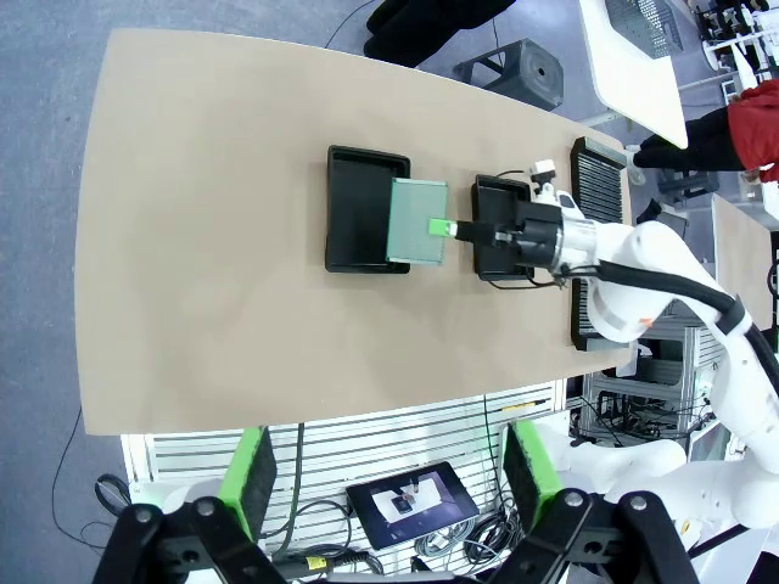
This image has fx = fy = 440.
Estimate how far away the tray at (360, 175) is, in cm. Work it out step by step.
Physical span ~ 19.1 cm
Edges: (367, 150), (367, 273)
Span in pixels = 273 - 150 = 123 px
Distance = focal length * physical span / span in pixels = 440 * 19.1 / 123 = 68.3 cm
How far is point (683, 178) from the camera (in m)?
2.51
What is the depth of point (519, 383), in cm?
84.4
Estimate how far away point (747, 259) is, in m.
1.54
